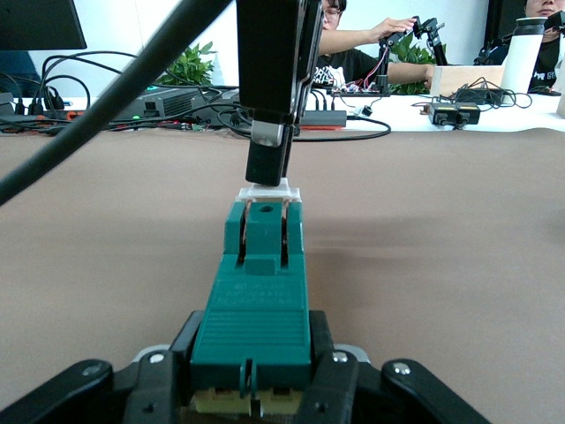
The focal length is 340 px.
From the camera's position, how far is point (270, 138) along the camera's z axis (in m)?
0.188

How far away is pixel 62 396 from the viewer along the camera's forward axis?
0.095 m

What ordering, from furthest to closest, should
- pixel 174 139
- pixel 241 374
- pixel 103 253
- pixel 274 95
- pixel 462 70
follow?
pixel 462 70 > pixel 174 139 > pixel 103 253 > pixel 274 95 > pixel 241 374

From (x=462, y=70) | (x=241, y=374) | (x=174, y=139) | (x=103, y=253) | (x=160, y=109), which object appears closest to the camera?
(x=241, y=374)

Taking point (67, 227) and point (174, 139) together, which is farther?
point (174, 139)

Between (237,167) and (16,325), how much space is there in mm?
285

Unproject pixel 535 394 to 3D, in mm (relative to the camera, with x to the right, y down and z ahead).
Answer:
(103, 73, 140)

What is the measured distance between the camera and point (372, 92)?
1.202 metres

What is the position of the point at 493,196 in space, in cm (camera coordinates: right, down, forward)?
(20.2, -1.9, 33.0)

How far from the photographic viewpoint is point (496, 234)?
261 millimetres

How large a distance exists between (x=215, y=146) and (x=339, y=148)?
0.614 ft

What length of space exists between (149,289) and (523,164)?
444 mm

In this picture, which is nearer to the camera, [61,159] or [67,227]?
[61,159]

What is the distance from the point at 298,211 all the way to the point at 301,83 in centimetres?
6.9

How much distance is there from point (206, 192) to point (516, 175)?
34.7 centimetres

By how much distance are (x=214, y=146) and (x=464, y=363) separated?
0.451 metres

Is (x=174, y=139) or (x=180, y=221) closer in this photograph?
(x=180, y=221)

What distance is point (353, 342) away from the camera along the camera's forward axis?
0.166 m

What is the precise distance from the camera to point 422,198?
32.9cm

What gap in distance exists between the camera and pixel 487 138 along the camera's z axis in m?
0.545

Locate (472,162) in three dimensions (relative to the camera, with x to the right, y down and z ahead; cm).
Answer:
(23.7, -6.7, 43.0)

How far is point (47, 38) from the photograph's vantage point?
71.4cm

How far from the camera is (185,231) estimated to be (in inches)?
10.78
